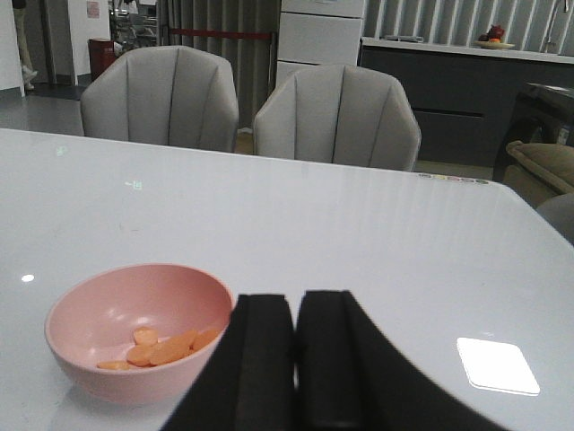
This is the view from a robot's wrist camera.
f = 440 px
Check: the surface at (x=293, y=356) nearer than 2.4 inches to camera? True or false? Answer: False.
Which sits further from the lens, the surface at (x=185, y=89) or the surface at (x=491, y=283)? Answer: surface at (x=185, y=89)
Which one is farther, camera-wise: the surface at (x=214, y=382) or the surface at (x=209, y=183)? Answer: surface at (x=209, y=183)
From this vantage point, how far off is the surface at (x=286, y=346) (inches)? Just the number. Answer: 3.7
